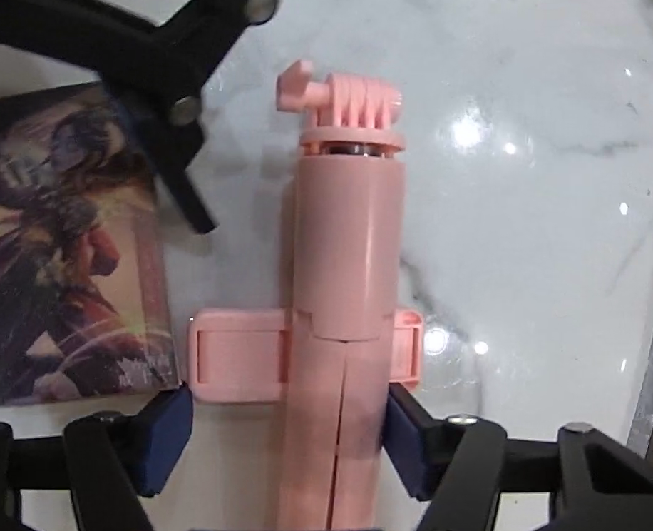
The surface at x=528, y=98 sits 20cm from the camera.
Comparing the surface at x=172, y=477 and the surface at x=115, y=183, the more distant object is the surface at x=172, y=477.
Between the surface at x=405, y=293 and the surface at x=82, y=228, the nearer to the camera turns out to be the surface at x=82, y=228.
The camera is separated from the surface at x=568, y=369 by 20cm.
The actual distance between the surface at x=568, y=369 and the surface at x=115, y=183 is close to 18cm.
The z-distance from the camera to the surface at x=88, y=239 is 13cm.
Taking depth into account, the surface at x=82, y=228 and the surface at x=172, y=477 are 9cm apart.
